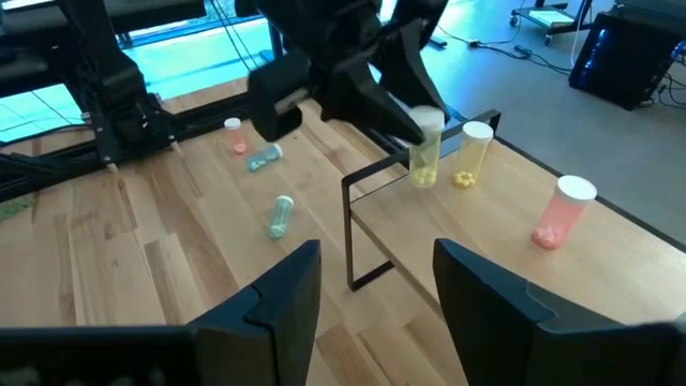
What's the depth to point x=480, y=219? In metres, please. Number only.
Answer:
0.315
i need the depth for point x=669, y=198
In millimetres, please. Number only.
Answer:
1695
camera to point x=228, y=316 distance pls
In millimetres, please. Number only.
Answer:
61
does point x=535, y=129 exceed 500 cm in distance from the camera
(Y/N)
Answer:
N.
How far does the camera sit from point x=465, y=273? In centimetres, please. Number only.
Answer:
8.2
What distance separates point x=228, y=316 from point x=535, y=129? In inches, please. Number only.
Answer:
95.3
